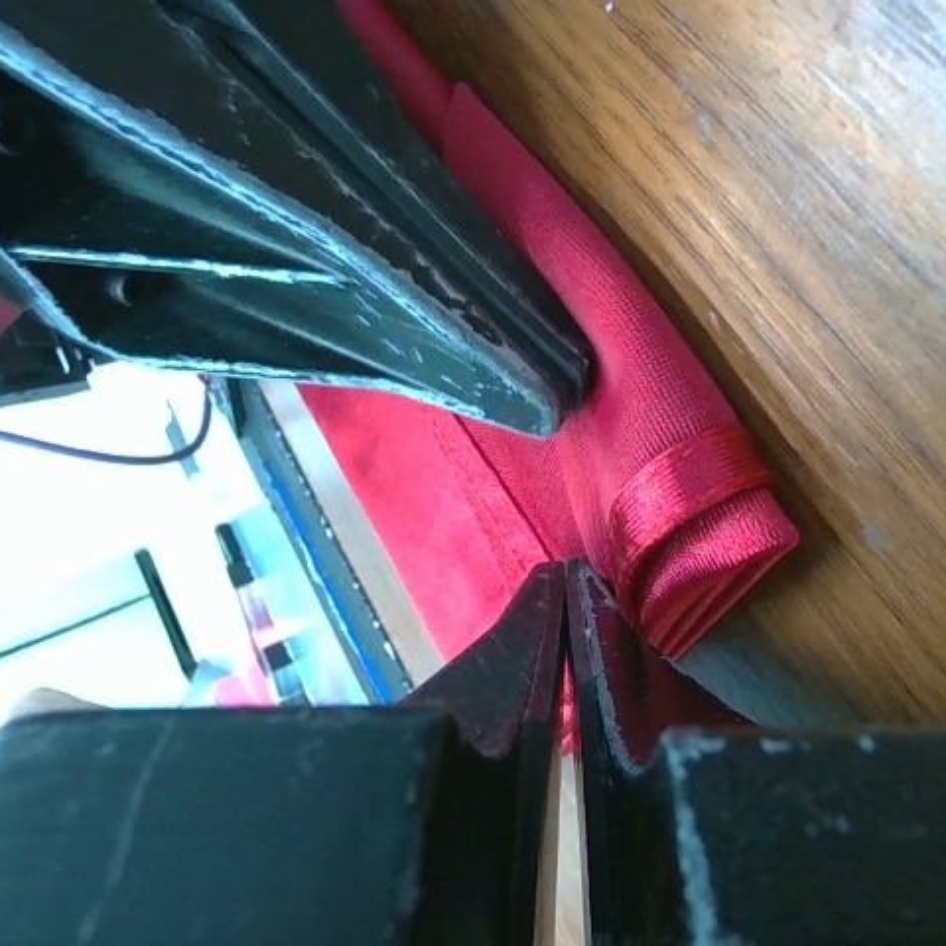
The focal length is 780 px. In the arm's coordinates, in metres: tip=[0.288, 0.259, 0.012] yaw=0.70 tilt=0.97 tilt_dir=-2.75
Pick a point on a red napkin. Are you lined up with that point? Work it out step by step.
Red napkin: pixel (649, 487)
Spot straight below the gripper: (590, 567)
Gap right in the image ≈ 0.032 m
Gap up in the image ≈ 0.044 m
Image right, in the arm's axes = (cos(yaw), sin(yaw)) = (cos(0.70), sin(0.70)) = (0.765, 0.644)
Image up, in the arm's axes = (-sin(yaw), cos(yaw)) = (-0.644, 0.765)
Move = gap right * image right + gap up * image up = 0.032 * (0.765, 0.644) + 0.044 * (-0.644, 0.765) = (-0.004, 0.054) m
New position = tip + move = (0.288, 0.259) + (-0.004, 0.054) = (0.284, 0.313) m
Distance to move = sqrt((-0.004)^2 + 0.054^2) = 0.054 m
Lined up (within 0.02 m)? 0.054 >= 0.02, so no
